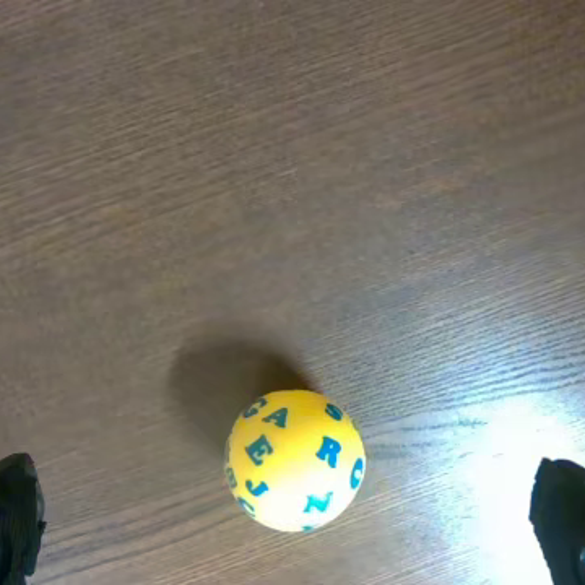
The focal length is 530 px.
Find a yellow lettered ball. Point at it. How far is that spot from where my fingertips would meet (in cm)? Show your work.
Where the fingertips would meet: pixel (291, 484), depth ~ 9.5 cm
Yellow lettered ball: pixel (294, 454), depth ~ 22.8 cm
Forward = object depth - fingertip depth = 22.8 - 9.5 = 13.3 cm
Right of the fingertips ~ 0.1 cm
Down from the fingertips ~ 3.6 cm
Distance = sqrt(forward**2 + right**2 + down**2) = sqrt(13.3**2 + 0.1**2 + 3.6**2) = 13.8 cm
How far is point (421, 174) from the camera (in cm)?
27.5
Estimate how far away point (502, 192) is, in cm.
28.0
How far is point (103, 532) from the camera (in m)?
0.287
